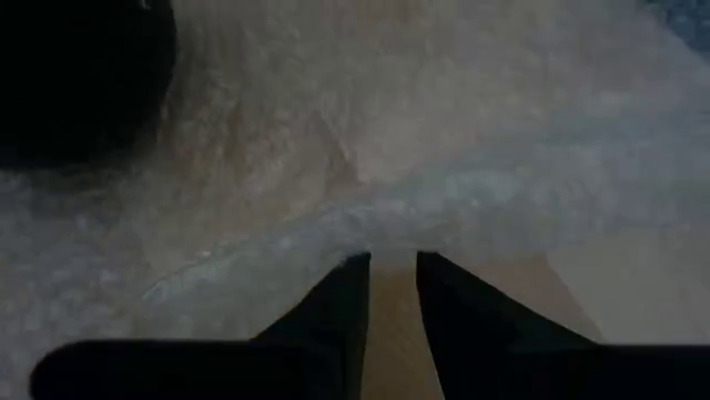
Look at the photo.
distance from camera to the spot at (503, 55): 15.9 cm
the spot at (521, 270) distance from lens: 12.8 cm
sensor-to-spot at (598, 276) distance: 12.7 cm
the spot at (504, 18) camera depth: 16.5 cm
